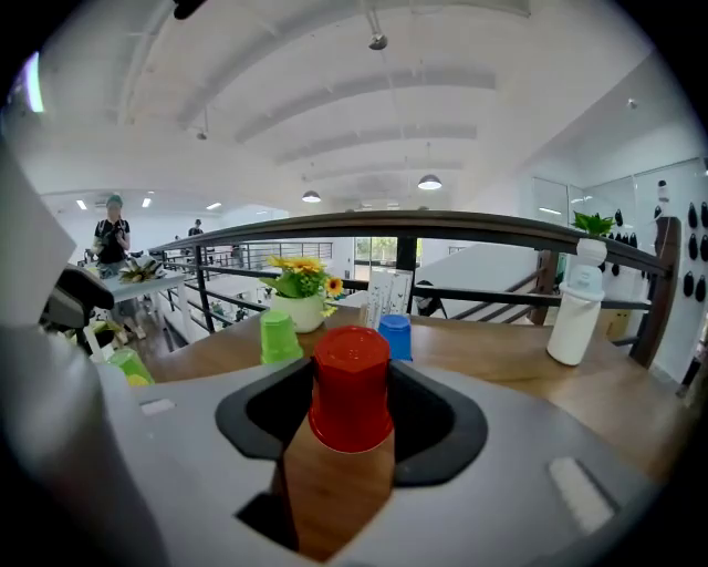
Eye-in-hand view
more distant: the point at [454, 305] or the point at [392, 370] - the point at [454, 305]
Euclidean distance the point at [342, 260] to the red cup @ [351, 388] - 20.2 ft
farther item, the point at [349, 153] vs the point at [455, 310] - the point at [349, 153]
